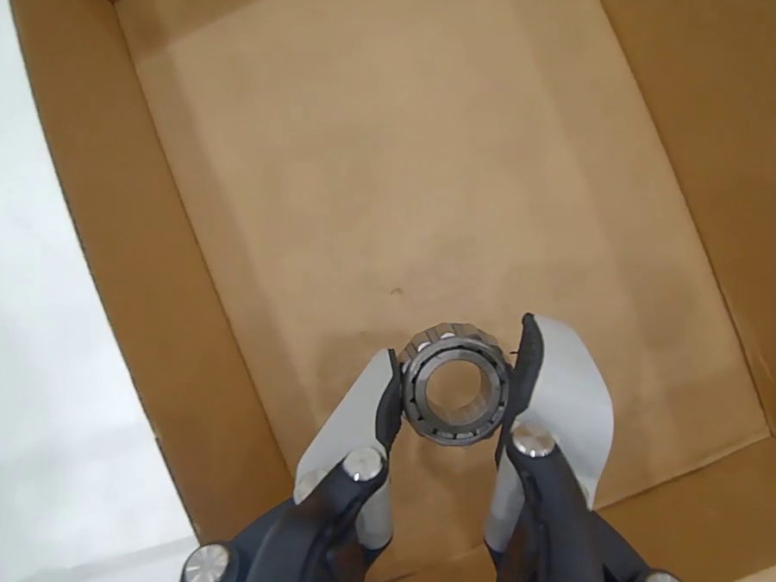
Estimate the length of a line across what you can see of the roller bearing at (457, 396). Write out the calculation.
Actual size ≈ 3.7 cm
Endpoints: (452, 323), (461, 446)
Apparent size = √((461 − 452)² + (446 − 323)²) = 123 px
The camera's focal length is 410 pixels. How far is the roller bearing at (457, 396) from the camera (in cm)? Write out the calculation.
Distance from the camera = focal length × actual size ÷ apparent size = 410 × 3.7 ÷ 123 = 12.3 cm
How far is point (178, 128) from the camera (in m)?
0.180
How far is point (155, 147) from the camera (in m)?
0.176
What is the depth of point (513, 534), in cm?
8.7
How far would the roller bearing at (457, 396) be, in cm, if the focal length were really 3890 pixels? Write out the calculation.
Distance from the camera = focal length × actual size ÷ apparent size = 3890 × 3.7 ÷ 123 = 117.0 cm
